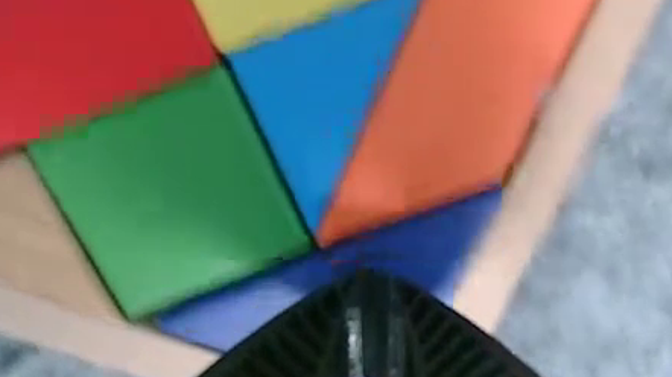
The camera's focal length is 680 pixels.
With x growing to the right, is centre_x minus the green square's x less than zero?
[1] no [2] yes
1
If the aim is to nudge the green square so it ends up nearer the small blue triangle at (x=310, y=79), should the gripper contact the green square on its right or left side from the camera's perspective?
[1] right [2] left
2
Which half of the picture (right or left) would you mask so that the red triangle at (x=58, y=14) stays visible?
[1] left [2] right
2
